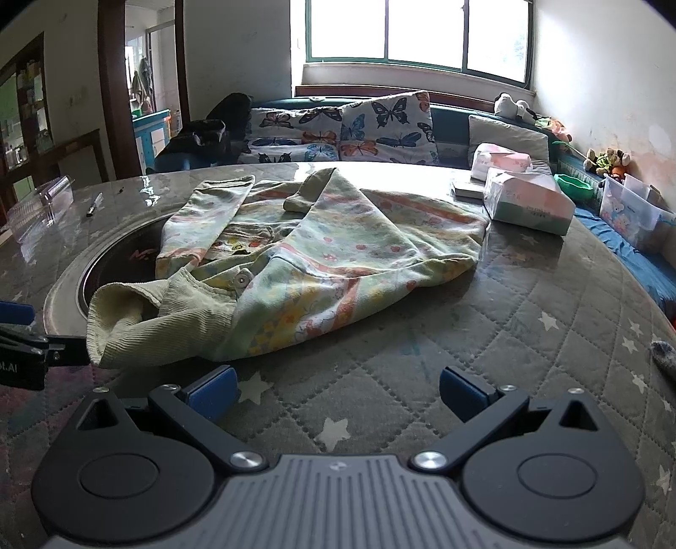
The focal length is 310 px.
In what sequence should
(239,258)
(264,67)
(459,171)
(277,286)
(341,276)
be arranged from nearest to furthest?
1. (277,286)
2. (341,276)
3. (239,258)
4. (459,171)
5. (264,67)

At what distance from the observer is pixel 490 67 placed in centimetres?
200.8

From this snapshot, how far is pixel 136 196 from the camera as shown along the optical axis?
1.546 feet

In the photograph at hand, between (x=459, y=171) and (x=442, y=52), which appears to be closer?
(x=459, y=171)

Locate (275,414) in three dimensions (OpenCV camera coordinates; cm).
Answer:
(-3.6, 6.8, 16.6)

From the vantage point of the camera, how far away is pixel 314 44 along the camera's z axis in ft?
6.751

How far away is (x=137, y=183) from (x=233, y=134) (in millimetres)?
1386

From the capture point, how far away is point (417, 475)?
0.052 m

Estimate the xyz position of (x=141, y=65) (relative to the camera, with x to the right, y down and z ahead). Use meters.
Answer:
(-2.430, -2.813, 2.502)

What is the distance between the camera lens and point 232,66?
1.607m

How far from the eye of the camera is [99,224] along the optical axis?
0.387 metres

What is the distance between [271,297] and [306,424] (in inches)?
3.18

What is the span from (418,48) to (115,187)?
8.712 feet

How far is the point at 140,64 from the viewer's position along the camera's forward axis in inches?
98.12

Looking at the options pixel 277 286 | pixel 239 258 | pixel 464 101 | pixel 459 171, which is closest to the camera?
pixel 277 286

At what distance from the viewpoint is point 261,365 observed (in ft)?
0.636

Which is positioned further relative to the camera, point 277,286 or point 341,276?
point 341,276

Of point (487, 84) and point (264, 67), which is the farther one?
point (487, 84)

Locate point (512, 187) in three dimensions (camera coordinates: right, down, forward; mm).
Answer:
(226, -137, 345)

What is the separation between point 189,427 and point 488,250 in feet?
1.073

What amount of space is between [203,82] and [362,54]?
53.31 inches

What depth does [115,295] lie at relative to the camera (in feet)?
0.523

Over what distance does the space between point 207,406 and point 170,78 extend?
184.83 inches
